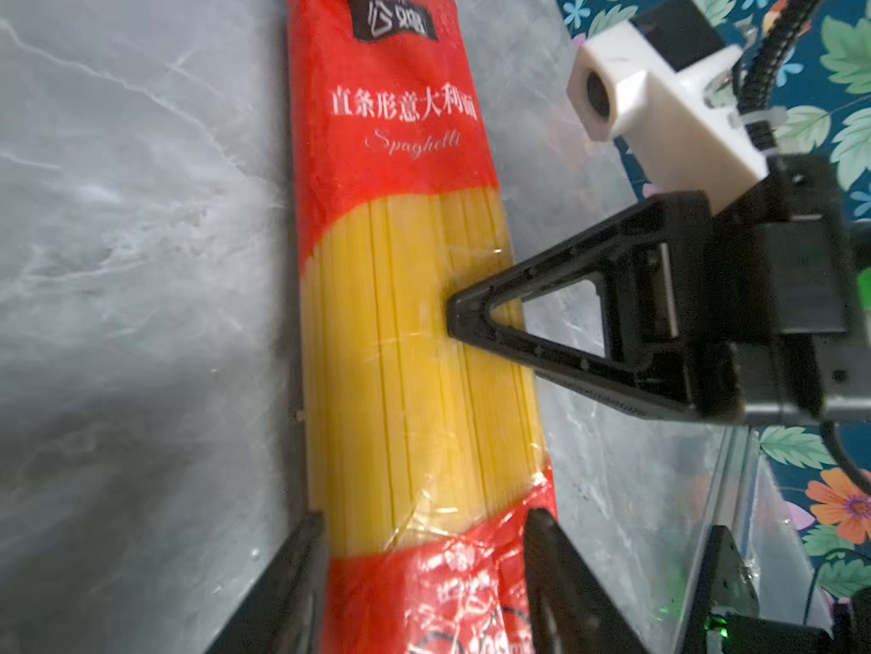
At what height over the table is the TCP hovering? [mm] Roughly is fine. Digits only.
69
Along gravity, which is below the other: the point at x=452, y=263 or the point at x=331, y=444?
point at x=331, y=444
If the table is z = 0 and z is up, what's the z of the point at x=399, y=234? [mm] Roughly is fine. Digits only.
40
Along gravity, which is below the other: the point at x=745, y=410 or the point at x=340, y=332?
point at x=340, y=332
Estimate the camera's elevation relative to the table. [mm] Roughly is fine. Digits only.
150
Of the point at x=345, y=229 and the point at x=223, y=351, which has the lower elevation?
point at x=223, y=351
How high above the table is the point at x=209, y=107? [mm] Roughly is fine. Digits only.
0
